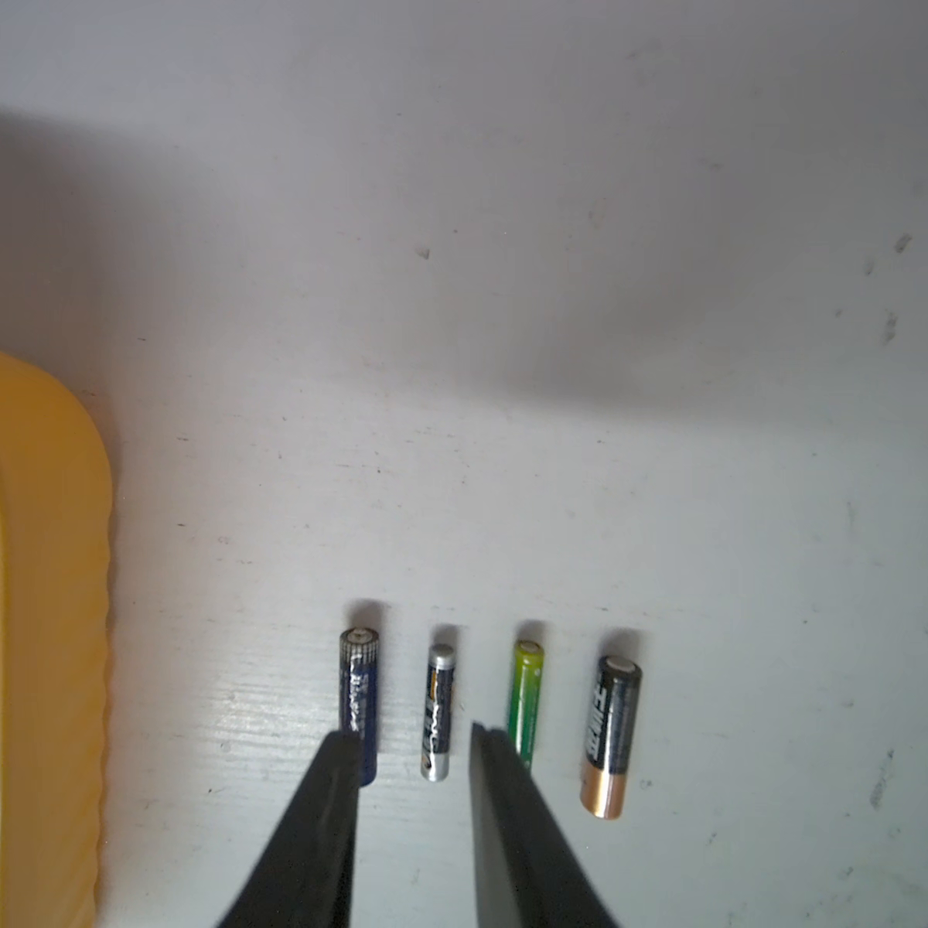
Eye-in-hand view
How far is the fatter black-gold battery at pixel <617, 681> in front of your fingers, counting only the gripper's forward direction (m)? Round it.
~0.06 m.

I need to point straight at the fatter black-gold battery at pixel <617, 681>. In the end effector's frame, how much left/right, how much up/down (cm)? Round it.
Right 7 cm / down 5 cm.

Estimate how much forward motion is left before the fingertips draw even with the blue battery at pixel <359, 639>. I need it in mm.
~64 mm.

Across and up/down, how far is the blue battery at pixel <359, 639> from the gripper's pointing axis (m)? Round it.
Left 0.02 m / down 0.04 m.

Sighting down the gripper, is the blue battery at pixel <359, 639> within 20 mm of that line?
No.

